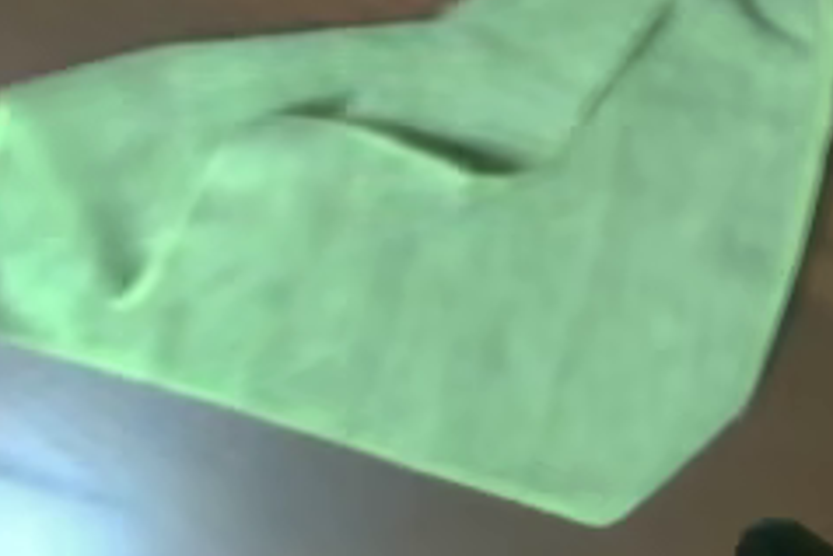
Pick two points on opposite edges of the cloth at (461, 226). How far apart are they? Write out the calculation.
Actual span ≈ 19.6 cm
Edges: (375, 28), (590, 522)
Apparent span = √((590 - 375)² + (522 - 28)²) = 539 px
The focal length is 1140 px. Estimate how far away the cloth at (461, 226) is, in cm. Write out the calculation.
Depth = focal length × actual span / apparent span = 1140 × 19.6 / 539 = 41.5 cm
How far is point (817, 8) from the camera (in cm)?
40.4
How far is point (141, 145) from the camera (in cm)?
44.1
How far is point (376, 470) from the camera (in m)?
0.418
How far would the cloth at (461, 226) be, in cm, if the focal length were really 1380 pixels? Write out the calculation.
Depth = focal length × actual span / apparent span = 1380 × 19.6 / 539 = 50.2 cm
